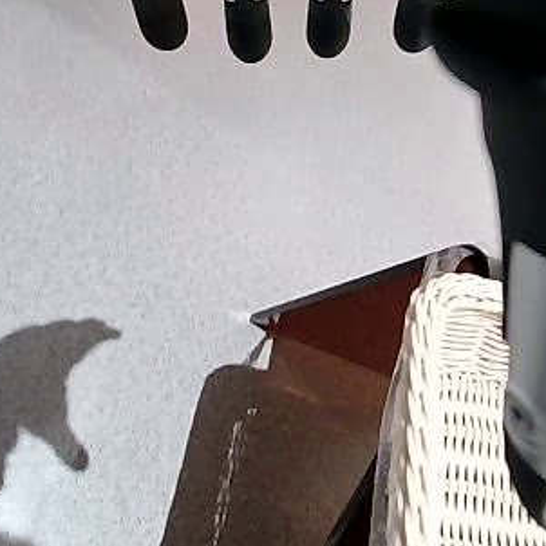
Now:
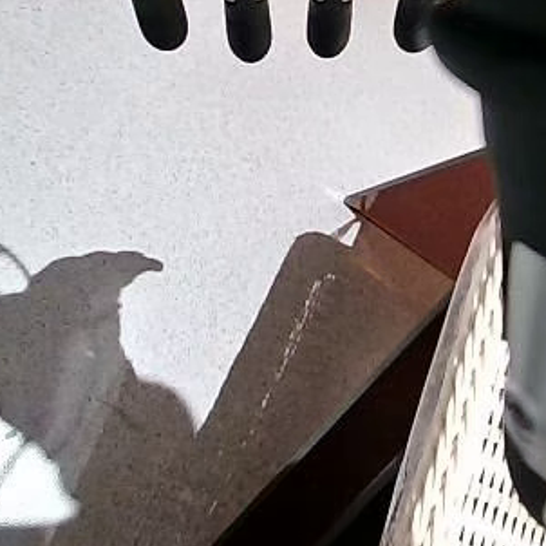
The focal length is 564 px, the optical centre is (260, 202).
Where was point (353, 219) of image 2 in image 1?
[264, 337]
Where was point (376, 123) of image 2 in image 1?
[268, 224]
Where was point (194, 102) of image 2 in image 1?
[63, 254]
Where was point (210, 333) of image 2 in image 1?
[124, 529]
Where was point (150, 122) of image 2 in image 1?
[14, 291]
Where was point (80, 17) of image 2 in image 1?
out of view
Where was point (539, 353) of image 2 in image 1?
on the gripper
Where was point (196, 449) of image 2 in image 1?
out of view
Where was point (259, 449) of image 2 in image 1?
out of view
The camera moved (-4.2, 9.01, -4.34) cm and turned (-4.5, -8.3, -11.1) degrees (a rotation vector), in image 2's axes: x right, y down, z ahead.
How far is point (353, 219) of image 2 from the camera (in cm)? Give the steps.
In image 1: (264, 337)
Lens distortion: small
Corrected for the turn = (264, 337) rotated by (4.5, 8.3, 11.1) degrees = (323, 298)
Parallax in y = 298 - 219 = 79 px
Pixels from centre = 298 - 202 = 96 px
Depth = (focal length * move down - pixels from centre * move ahead) / parallax = (564 * 9.01 - 96 * (-4.34)) / 79 = (5081.64 - (-416.64)) / 79 = 5498.28 / 79 = 69.6 cm
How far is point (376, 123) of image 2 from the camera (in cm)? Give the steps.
In image 1: (268, 224)
Lens distortion: small
Corrected for the turn = (268, 224) rotated by (4.5, 8.3, 11.1) degrees = (350, 189)
Parallax in y = 189 - 123 = 66 px
Pixels from centre = 189 - 202 = -13 px
Depth = (focal length * move down - pixels from centre * move ahead) / parallax = (564 * 9.01 - (-13) * (-4.34)) / 66 = (5081.64 - 56.42) / 66 = 5025.22 / 66 = 76.1 cm
